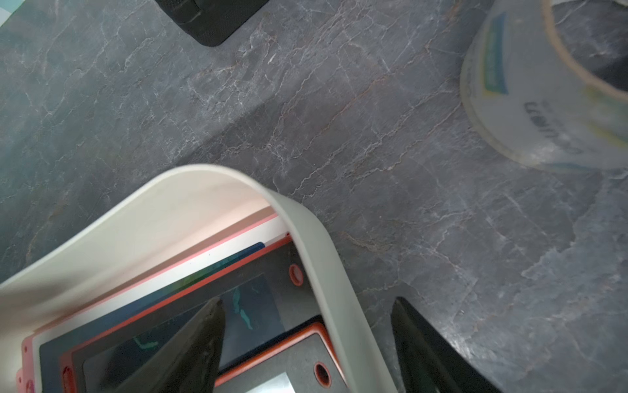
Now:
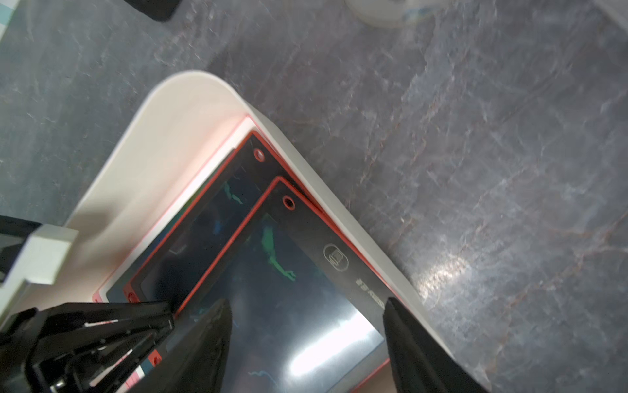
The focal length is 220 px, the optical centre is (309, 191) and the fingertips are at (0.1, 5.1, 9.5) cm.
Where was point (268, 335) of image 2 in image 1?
out of view
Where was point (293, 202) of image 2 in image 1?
[330, 377]
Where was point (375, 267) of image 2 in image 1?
out of view
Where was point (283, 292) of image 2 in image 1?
out of view
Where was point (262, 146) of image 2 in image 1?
[302, 266]
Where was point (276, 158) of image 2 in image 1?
[315, 300]
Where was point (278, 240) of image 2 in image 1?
out of view
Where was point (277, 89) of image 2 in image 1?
[336, 185]
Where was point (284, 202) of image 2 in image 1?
[314, 369]
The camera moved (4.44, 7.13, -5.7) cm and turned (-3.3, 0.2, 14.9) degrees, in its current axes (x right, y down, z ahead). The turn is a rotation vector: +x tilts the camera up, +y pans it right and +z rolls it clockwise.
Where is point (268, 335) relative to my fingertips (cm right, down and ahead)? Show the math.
Same point in image 1: out of view, so can't triangulate
Depth by eye ≈ 18.1 cm
Right of the camera ≈ -3.4 cm
Down from the camera ≈ 11.0 cm
Offset = (right, down, depth) − fingertips = (-3.4, 11.0, 18.1) − (0.1, 5.1, 9.5) = (-3.5, 5.9, 8.6) cm
Is that point where the fingertips would close? no
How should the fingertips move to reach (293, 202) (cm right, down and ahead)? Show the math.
Same point in image 1: (330, 377)
Lens distortion: small
Corrected for the turn = (330, 377) rotated by (3.3, -0.2, -14.9) degrees = (372, 345)
Shift in y = 345 − 202 = 143 px
Pixels from centre = 345 − 191 = 154 px
Depth = (focal length × move down − pixels from centre × move ahead) ÷ shift = (220 × 7.13 − 154 × (-5.7)) ÷ 143 = (1568.6 − (-877.8)) ÷ 143 = 2446.4 ÷ 143 = 17.1 cm
Right of the camera = (x − centre x) × depth ÷ focal length = (293 − 309) × 17.1 ÷ 220 = -1.2 cm
Down from the camera = (y − centre y) × depth ÷ focal length = (202 − 191) × 17.1 ÷ 220 = 0.9 cm
Offset = (right, down, depth) − fingertips = (-1.2, 0.9, 17.1) − (0.1, 5.1, 9.5) = (-1.3, -4.2, 7.6) cm
Is that point where the fingertips would close? no
